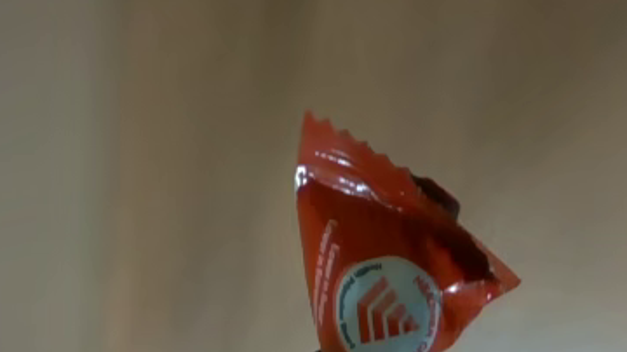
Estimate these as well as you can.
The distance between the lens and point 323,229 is 7.8 centimetres.
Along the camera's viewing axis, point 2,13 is 32.6 centimetres out.
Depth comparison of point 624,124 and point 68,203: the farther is point 68,203.
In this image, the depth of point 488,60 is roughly 24.7 centimetres.
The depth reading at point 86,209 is 38.9 centimetres.
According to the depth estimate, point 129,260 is 37.8 centimetres from the camera.
